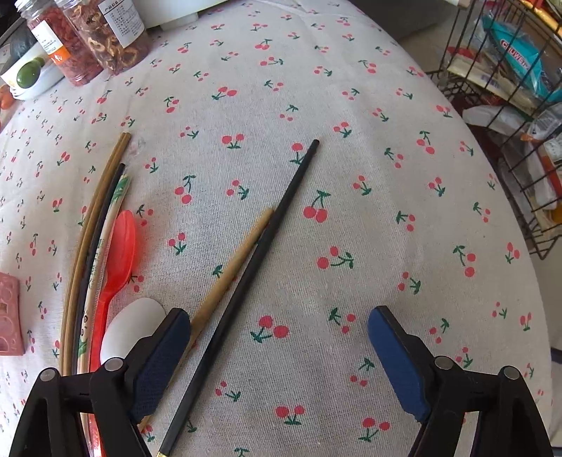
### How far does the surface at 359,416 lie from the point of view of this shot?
approx. 10.2 centimetres

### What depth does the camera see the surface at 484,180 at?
approx. 13.1 centimetres

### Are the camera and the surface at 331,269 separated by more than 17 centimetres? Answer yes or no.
no

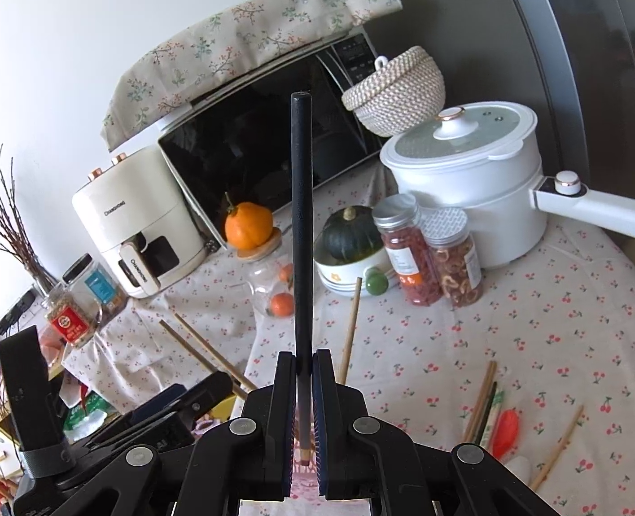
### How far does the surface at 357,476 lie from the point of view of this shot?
approx. 6.3 centimetres

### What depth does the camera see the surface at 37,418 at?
approx. 10.9 centimetres

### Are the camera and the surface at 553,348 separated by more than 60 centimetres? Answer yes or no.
no

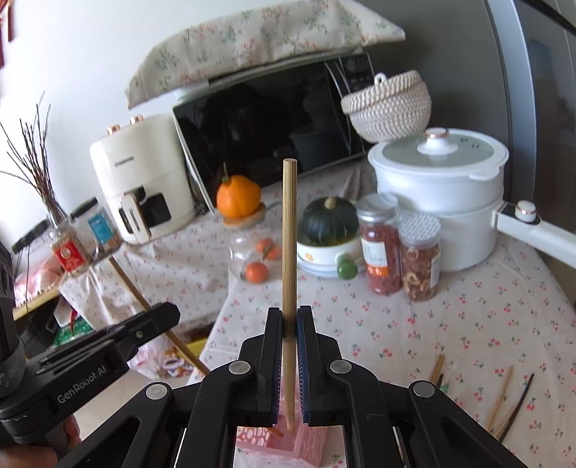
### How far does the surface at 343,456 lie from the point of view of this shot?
approx. 21.6 centimetres

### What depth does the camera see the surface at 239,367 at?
approx. 7.7 centimetres

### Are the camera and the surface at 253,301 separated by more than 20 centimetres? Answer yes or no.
yes

